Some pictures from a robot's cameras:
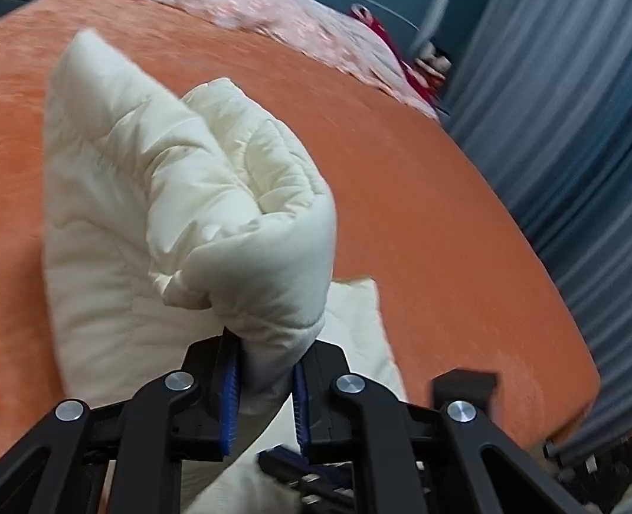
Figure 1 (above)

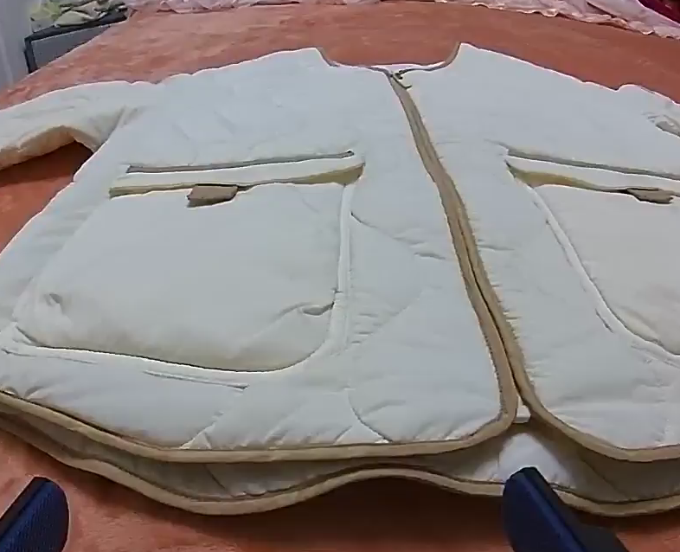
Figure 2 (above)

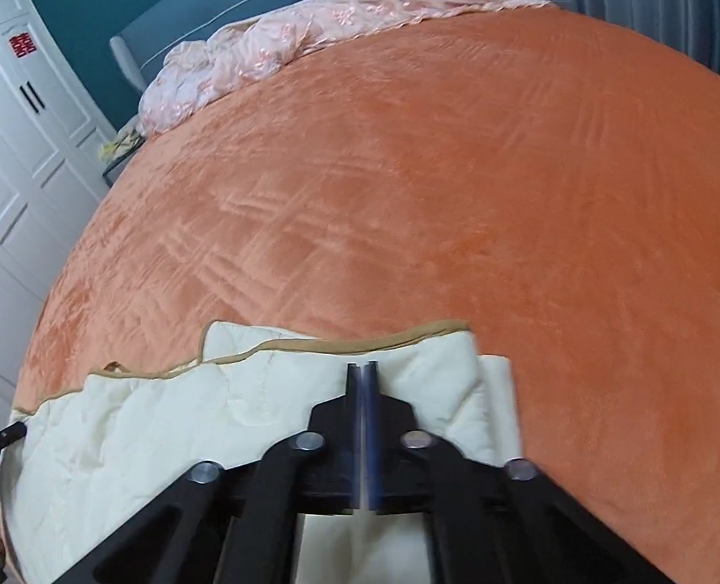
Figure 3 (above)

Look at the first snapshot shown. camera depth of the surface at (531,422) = 53.9 centimeters
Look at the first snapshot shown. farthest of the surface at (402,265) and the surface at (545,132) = the surface at (545,132)
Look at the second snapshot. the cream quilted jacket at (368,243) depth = 22.4 centimeters
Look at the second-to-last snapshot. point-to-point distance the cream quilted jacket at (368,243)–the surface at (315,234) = 2.4 centimeters
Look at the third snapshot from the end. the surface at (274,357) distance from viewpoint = 9.0 centimeters
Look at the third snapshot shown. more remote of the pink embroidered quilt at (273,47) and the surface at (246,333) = the pink embroidered quilt at (273,47)
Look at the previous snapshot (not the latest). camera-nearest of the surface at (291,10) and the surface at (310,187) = the surface at (310,187)
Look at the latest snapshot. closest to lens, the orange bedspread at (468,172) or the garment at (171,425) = the garment
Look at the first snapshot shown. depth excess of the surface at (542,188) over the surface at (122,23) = 78.9 centimeters
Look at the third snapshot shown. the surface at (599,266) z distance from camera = 18.9 centimeters
